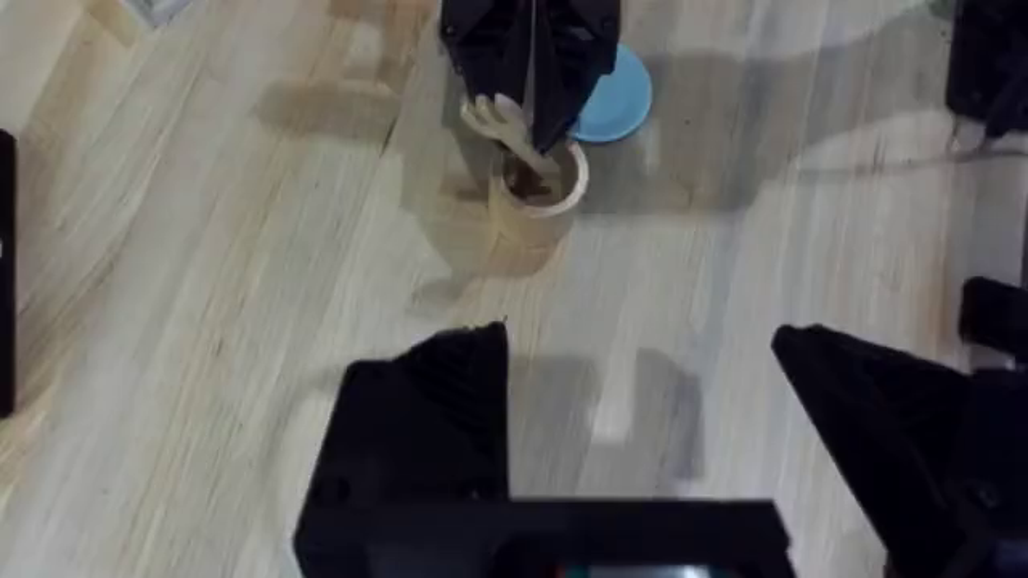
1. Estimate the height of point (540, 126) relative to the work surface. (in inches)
4.3 in
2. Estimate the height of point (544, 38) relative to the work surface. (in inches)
4.8 in
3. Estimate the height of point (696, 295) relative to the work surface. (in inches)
0.0 in
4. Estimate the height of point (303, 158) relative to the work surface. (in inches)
0.0 in
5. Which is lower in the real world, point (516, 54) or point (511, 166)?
point (511, 166)
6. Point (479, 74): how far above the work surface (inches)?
4.5 in
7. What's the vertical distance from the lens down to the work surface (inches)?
14.6 in
